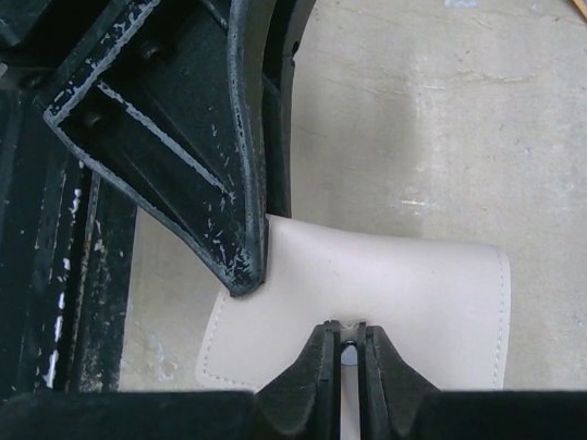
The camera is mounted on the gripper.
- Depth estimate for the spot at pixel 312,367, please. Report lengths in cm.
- 9.8 cm
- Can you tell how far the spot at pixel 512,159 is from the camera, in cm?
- 23.9 cm
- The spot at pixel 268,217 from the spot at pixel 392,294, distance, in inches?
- 2.0 in
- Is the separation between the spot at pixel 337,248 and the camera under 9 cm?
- no
